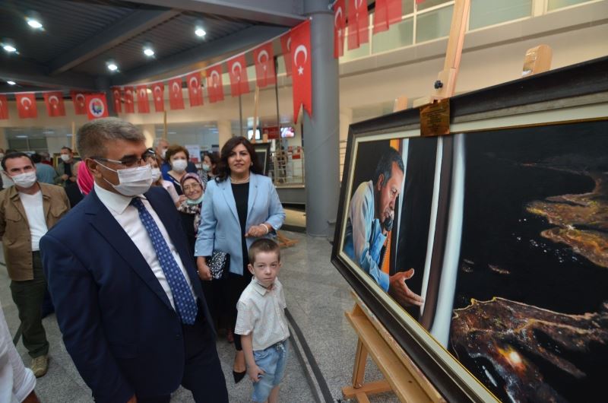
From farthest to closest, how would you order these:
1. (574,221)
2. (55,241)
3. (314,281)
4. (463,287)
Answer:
(314,281)
(55,241)
(463,287)
(574,221)

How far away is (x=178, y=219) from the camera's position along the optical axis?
139cm

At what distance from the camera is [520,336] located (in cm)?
65

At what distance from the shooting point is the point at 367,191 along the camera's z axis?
4.58 ft

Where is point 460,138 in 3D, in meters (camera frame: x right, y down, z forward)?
(0.45, -0.18, 0.83)

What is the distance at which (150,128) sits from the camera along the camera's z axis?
12891 millimetres

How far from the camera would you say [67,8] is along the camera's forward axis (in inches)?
214

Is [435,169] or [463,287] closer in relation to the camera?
[463,287]

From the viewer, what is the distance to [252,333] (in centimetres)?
145

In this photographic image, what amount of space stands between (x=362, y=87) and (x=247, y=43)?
3.81 meters

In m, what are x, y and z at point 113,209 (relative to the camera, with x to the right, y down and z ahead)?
(-0.72, 0.03, 1.11)

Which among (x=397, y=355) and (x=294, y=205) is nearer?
(x=397, y=355)

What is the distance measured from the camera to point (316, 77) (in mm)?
4609

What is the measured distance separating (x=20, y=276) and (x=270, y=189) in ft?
6.18

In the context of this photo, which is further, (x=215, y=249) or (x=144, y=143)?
(x=215, y=249)

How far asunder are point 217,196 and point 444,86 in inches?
57.4

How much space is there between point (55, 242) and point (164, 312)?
45cm

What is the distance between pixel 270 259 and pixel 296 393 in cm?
103

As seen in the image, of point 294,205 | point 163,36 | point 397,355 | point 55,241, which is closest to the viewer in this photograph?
point 55,241

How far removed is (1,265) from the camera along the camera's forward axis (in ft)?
14.0

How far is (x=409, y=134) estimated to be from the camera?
1096 millimetres

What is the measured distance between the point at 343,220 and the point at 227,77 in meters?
10.3

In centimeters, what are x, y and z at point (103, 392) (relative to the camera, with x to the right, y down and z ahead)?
(-69, 66, 100)
